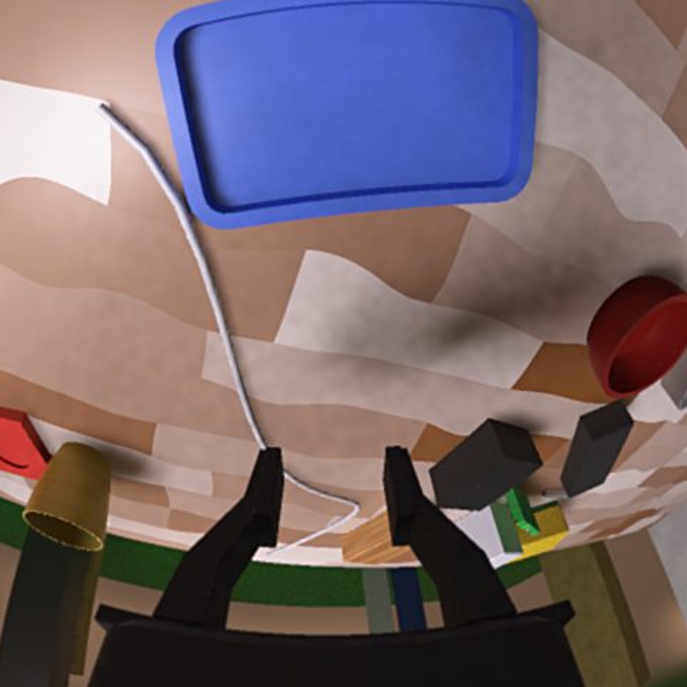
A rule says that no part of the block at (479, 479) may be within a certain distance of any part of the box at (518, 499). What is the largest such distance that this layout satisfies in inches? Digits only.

1.6

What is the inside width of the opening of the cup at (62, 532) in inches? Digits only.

2.2

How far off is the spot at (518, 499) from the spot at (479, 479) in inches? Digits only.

3.9

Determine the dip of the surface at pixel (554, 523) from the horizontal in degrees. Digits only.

90

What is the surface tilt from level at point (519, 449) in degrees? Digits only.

90

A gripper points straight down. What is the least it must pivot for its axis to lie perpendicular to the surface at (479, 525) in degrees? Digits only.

90

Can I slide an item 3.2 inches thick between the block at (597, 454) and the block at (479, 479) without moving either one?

no

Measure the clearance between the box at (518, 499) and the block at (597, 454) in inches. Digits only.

1.4

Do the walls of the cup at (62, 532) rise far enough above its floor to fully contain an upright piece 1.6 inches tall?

yes

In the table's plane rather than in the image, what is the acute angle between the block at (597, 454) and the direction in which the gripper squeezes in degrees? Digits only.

73

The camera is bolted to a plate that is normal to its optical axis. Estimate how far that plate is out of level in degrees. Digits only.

41

